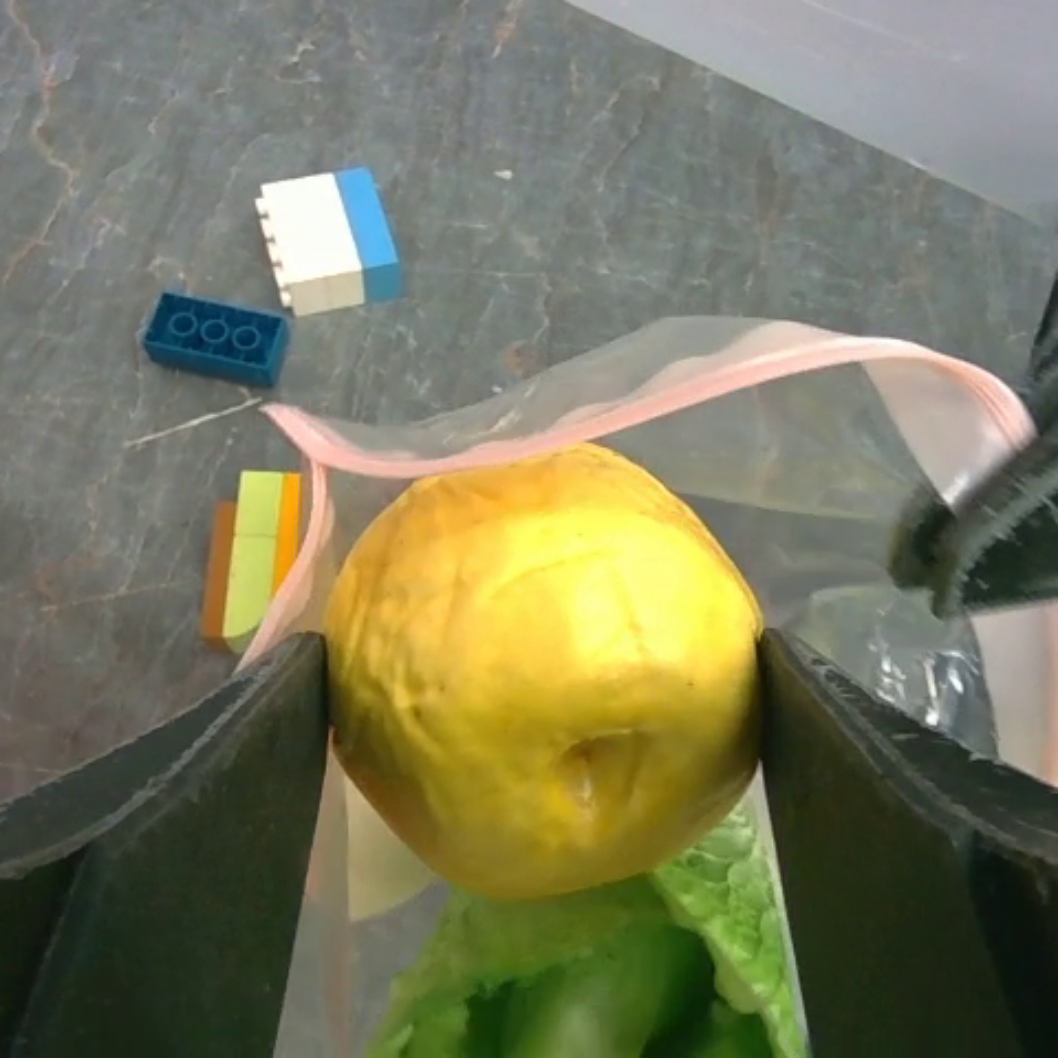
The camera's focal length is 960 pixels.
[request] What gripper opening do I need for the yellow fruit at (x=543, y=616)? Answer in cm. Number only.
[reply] 6
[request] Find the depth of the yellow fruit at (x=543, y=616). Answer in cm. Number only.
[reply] 12
